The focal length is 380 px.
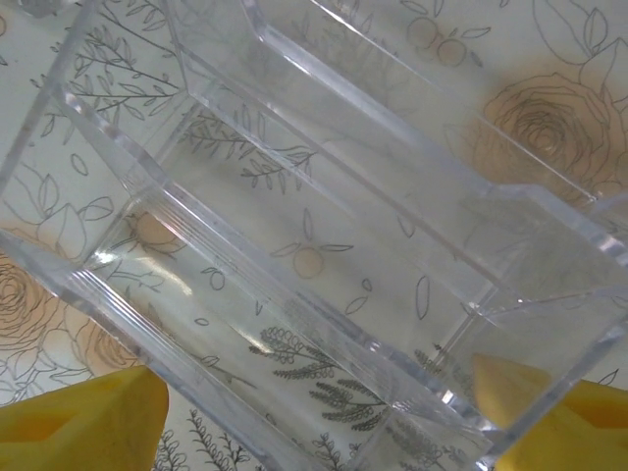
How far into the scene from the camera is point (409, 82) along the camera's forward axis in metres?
0.114

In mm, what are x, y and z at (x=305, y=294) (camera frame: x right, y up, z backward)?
(-3, -18, -115)

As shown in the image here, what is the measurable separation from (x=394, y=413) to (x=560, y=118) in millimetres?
99

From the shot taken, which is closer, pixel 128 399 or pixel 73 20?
pixel 128 399

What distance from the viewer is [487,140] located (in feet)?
0.368

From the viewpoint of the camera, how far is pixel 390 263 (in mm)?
113

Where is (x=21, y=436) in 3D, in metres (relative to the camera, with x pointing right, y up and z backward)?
(-0.053, -0.036, -0.068)

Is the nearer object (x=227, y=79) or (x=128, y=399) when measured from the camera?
(x=128, y=399)

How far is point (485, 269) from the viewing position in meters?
0.111

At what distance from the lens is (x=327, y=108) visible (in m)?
0.116

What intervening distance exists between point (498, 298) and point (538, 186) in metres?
0.034

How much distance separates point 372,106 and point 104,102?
86 mm

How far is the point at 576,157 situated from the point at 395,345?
0.248 feet

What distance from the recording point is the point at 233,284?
117 millimetres

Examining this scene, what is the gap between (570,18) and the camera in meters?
0.111

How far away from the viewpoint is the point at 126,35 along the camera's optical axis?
122mm
